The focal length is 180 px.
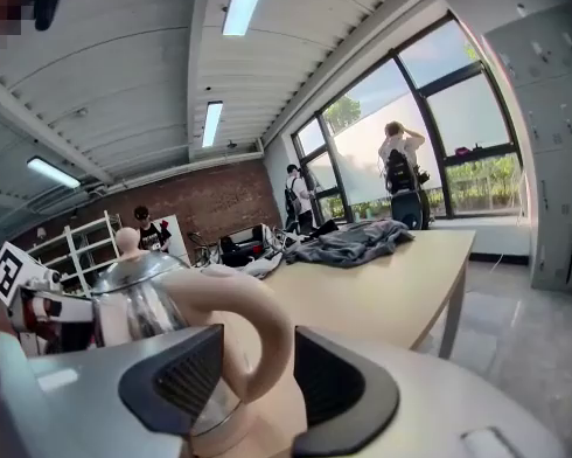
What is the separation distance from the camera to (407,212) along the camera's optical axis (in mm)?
1613

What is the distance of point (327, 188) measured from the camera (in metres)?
3.579

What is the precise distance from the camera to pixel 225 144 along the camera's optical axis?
3.704m

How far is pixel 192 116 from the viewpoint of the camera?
2.130 metres

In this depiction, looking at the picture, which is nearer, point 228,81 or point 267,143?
point 228,81

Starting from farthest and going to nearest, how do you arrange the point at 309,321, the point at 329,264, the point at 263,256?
the point at 263,256
the point at 329,264
the point at 309,321

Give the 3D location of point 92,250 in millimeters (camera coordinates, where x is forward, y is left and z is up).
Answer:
(2355, 3989, -388)

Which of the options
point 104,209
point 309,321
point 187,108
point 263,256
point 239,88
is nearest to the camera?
point 309,321

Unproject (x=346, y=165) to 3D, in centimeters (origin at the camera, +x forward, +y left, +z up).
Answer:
(299.8, -105.9, 110.5)

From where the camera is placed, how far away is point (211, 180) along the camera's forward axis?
3.877 m

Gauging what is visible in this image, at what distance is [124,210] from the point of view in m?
2.866

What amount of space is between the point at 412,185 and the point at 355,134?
5.117 feet

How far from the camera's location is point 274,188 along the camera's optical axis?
454.9 centimetres

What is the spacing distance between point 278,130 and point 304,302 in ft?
13.015

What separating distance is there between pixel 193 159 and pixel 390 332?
14.060 ft

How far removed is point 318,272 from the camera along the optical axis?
529 millimetres

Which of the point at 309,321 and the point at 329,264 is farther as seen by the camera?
the point at 329,264

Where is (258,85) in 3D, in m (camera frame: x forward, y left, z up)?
(2.288, 0.341, 2.194)

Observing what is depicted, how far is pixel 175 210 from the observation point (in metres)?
3.445

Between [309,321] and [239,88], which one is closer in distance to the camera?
[309,321]

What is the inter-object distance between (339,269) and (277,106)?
355.0cm

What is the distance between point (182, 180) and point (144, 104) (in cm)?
208.6

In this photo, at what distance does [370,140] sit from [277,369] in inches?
120.26
